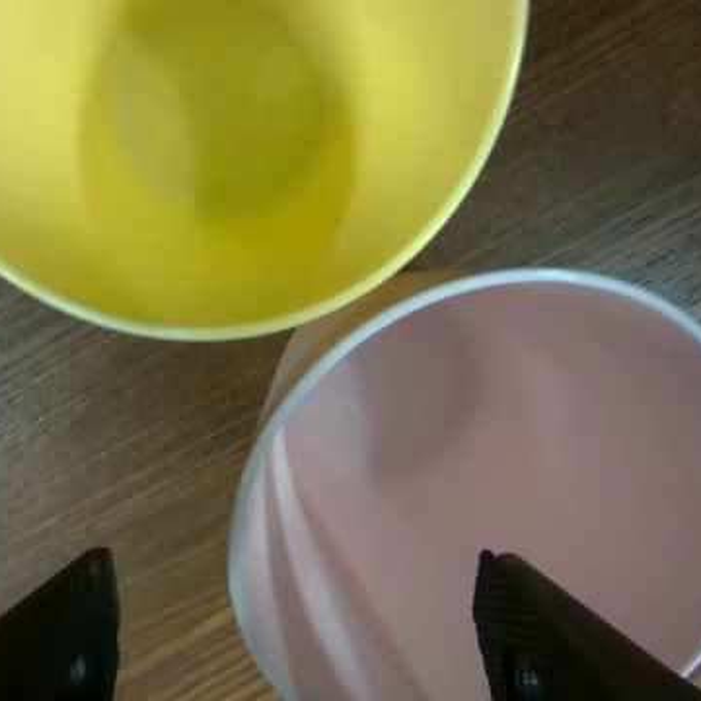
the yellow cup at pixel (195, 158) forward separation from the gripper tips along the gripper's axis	82 mm
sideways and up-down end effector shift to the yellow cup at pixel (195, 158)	Left 28 mm, up 50 mm
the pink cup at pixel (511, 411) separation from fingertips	87 mm
